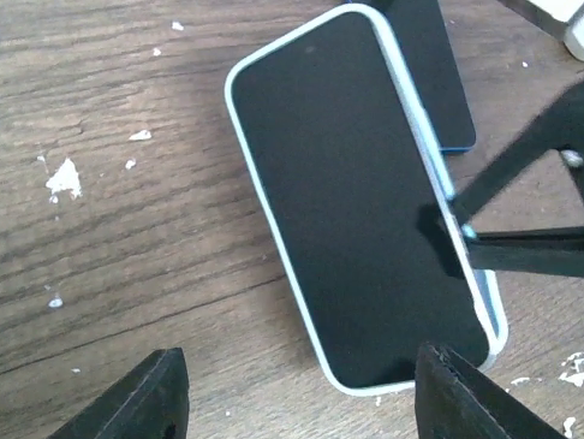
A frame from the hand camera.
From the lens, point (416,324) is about 185 millimeters away.
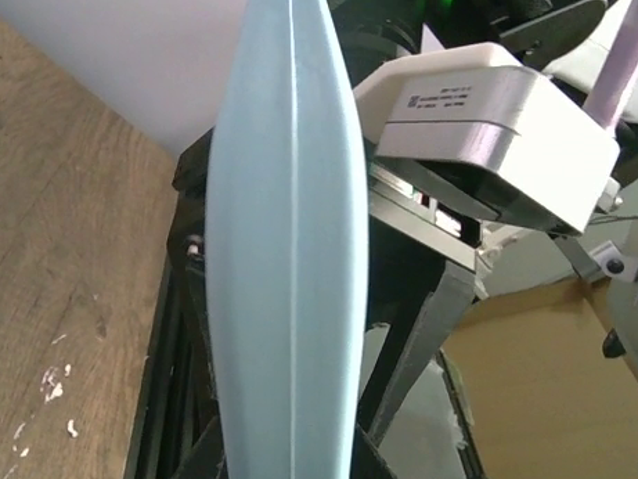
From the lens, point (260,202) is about 60 millimeters away.
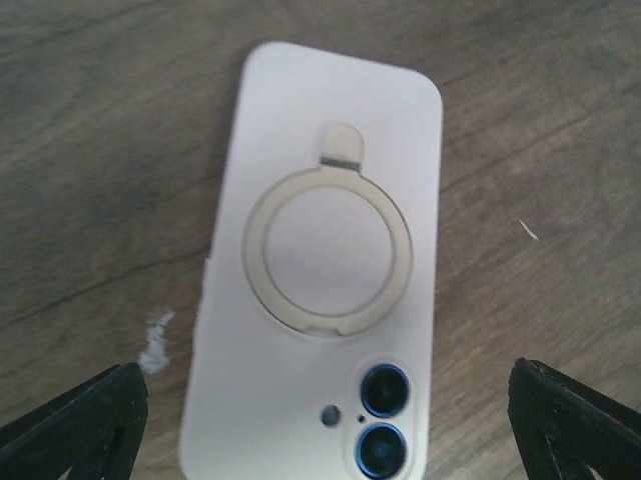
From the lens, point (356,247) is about 132 millimeters away.
